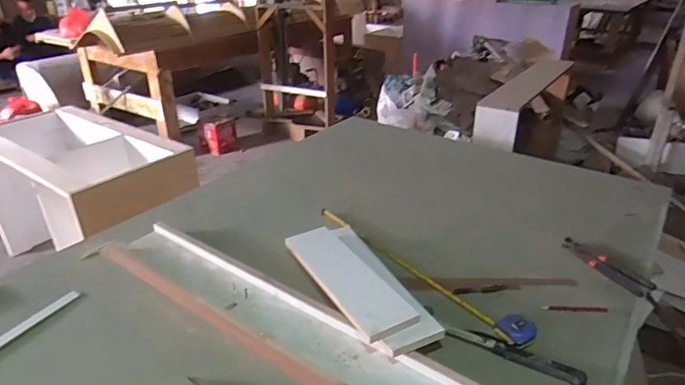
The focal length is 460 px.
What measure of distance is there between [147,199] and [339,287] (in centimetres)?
138.4

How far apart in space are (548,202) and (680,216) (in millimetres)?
1133

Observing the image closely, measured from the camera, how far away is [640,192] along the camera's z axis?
1.466 m

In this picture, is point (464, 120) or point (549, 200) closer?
point (549, 200)

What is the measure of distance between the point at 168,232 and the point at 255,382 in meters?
0.569

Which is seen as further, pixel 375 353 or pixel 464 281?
pixel 464 281

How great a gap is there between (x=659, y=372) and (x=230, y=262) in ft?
5.891

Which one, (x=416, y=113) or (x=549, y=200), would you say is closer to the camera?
(x=549, y=200)

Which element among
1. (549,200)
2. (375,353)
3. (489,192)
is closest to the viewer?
(375,353)

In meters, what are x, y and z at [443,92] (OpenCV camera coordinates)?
(0.616, -0.611, 2.817)

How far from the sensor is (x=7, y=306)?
40.14 inches

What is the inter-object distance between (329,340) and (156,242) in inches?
23.14

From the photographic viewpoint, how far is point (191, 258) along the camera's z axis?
1144 mm

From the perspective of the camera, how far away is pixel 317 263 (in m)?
1.030

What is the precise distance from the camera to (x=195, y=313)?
0.966 meters

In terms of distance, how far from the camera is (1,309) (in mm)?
1013

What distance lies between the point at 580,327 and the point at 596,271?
223 mm

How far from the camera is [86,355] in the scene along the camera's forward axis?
34.88 inches

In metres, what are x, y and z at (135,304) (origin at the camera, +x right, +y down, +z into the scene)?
(-0.455, 0.246, 1.009)

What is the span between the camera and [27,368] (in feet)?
2.835

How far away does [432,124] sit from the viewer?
9.054 feet

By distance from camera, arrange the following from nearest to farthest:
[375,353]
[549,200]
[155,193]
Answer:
[375,353]
[549,200]
[155,193]

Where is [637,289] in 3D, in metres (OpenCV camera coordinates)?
(0.670, 0.219, 1.043)
